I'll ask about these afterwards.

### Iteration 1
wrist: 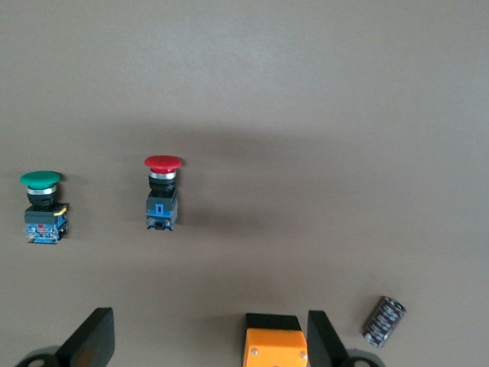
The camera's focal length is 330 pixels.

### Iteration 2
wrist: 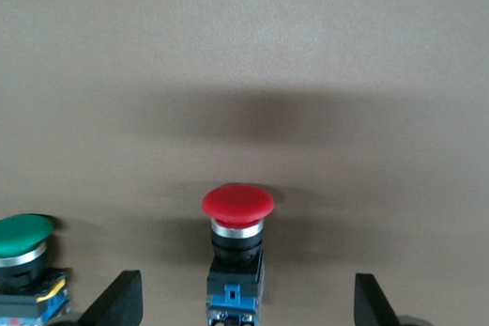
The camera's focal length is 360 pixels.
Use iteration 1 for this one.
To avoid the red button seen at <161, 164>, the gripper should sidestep right.
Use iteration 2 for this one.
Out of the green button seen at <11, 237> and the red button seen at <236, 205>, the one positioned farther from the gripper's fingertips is the green button.
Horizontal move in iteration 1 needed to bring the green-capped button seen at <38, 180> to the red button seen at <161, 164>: right.
